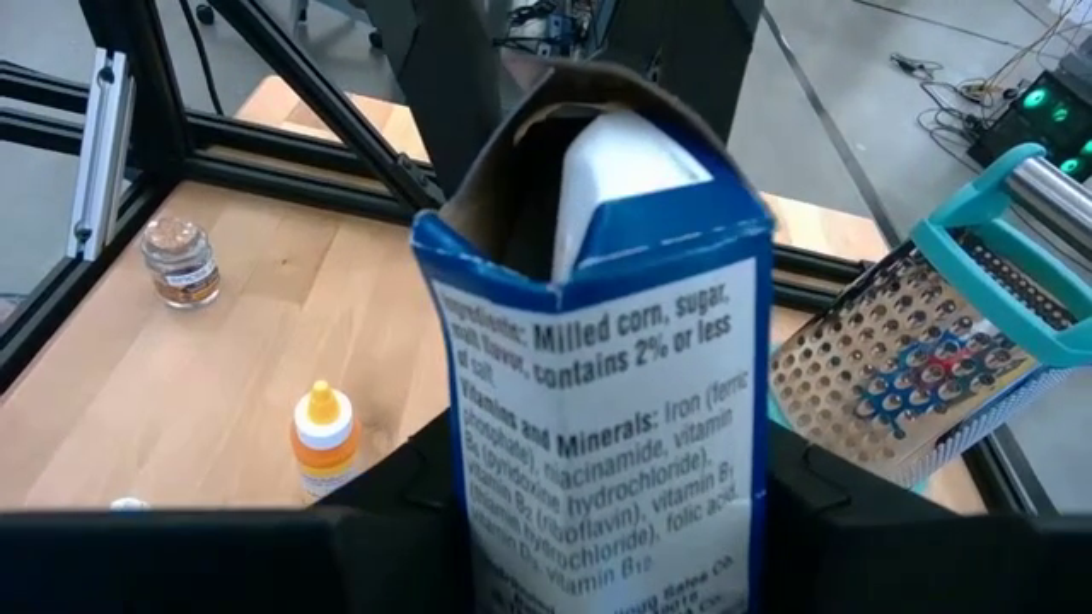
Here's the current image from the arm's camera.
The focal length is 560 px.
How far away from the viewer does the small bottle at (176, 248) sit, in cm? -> 36.6 cm
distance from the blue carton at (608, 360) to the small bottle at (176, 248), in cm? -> 40.5 cm
